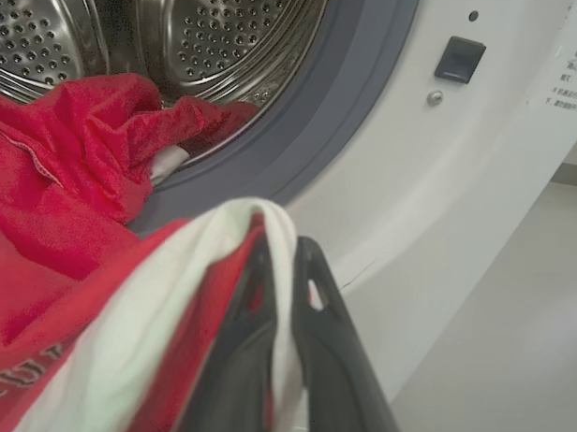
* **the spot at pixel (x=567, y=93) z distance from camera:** 0.238m
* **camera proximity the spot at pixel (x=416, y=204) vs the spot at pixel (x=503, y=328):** the spot at pixel (x=416, y=204)
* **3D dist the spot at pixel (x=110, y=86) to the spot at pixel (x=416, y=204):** 0.211m
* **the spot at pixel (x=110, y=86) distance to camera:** 0.293m
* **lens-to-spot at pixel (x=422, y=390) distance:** 0.634m
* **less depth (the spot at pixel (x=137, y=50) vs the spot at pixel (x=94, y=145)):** the spot at pixel (x=94, y=145)
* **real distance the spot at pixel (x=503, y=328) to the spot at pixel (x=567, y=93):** 0.636m
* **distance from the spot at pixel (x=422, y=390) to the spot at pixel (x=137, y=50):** 0.572m
